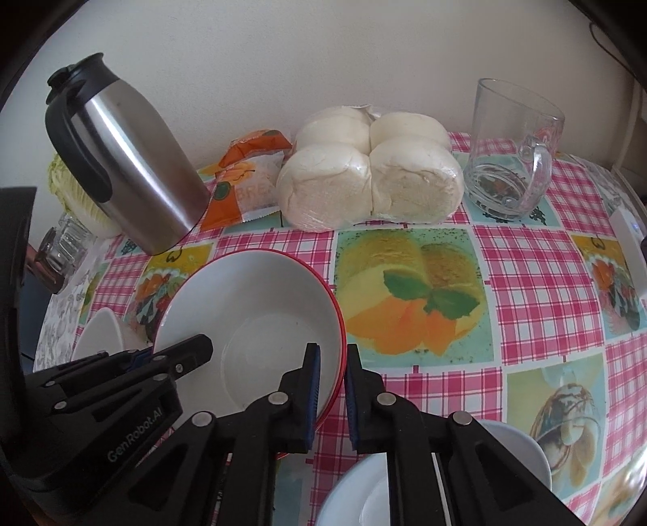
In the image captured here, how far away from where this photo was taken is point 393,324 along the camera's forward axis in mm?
163

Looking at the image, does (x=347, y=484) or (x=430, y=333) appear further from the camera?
(x=430, y=333)

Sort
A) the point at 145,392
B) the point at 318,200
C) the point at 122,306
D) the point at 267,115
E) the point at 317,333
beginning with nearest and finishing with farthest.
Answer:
the point at 145,392, the point at 317,333, the point at 318,200, the point at 122,306, the point at 267,115

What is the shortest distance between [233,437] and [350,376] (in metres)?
0.051

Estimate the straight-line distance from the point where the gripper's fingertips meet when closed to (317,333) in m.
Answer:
0.025

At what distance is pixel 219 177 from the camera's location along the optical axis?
233 millimetres

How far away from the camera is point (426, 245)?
0.186 meters

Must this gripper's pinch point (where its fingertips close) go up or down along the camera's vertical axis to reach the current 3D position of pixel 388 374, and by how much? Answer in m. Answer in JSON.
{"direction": "down", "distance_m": 0.021}

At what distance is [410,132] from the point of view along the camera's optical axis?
157 millimetres

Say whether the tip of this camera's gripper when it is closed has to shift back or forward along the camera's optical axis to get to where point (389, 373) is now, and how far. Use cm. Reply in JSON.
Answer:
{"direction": "forward", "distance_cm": 2.0}

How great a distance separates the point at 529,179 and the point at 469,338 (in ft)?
0.427

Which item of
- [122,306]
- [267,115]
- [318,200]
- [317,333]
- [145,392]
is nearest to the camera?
[145,392]

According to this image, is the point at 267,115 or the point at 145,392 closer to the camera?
the point at 145,392

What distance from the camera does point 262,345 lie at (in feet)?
0.546

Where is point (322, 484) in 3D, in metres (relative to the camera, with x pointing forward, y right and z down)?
(0.120, -0.003, 0.127)

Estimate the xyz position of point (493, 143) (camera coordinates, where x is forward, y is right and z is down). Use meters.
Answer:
(0.141, 0.131, -0.112)

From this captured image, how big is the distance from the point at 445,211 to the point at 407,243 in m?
0.042

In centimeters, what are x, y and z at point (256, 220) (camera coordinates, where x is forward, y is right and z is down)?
(24.4, -7.4, -6.7)

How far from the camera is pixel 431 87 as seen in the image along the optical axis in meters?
0.242

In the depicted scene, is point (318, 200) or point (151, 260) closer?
point (318, 200)

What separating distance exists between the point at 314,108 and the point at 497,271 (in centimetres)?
31.9

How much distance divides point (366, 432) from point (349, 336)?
10.0 cm

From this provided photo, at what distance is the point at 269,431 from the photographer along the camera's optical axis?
0.063 meters

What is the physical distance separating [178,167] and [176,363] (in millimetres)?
232

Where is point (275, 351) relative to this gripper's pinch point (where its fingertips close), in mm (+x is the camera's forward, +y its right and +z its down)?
(34, -37, 9)

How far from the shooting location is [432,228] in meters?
0.196

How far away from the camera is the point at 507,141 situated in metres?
0.125
